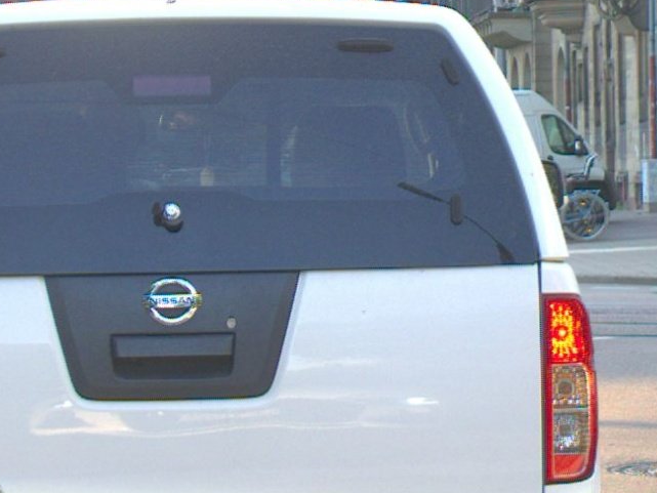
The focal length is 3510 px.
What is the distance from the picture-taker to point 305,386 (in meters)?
6.81

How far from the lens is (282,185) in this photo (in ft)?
27.7

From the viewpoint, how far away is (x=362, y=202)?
840 cm

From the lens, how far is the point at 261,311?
691 centimetres

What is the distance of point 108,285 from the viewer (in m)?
6.97

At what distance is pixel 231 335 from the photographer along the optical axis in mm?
6867

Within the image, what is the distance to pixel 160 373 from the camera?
689 cm

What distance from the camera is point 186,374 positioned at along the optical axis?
6906 millimetres
